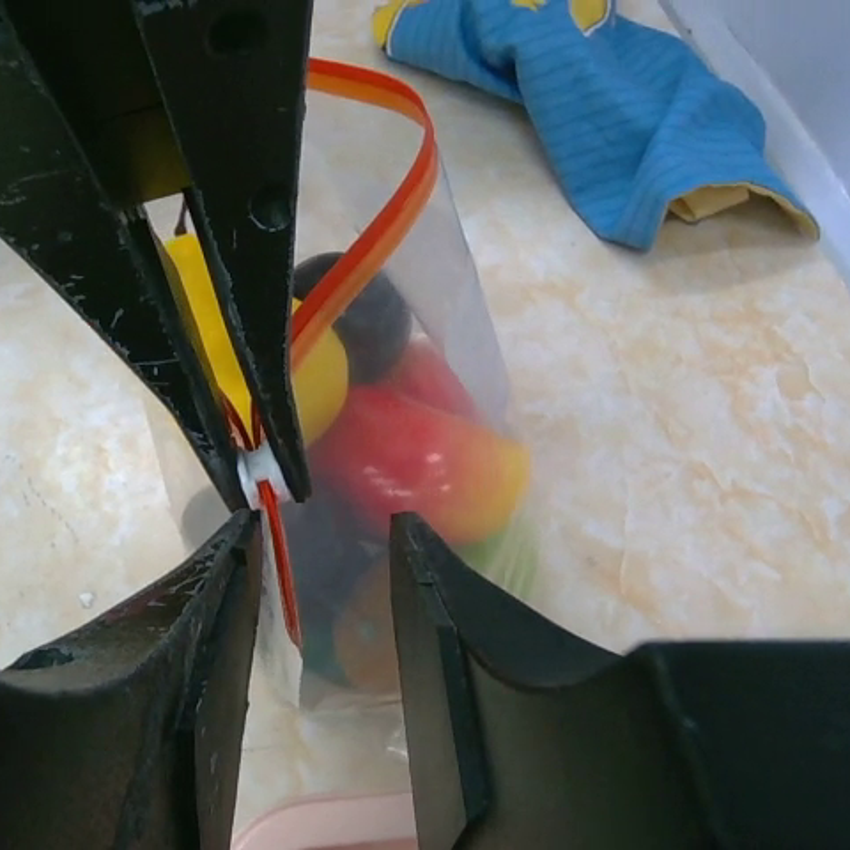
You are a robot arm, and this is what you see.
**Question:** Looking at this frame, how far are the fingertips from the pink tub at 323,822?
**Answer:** 10.3 cm

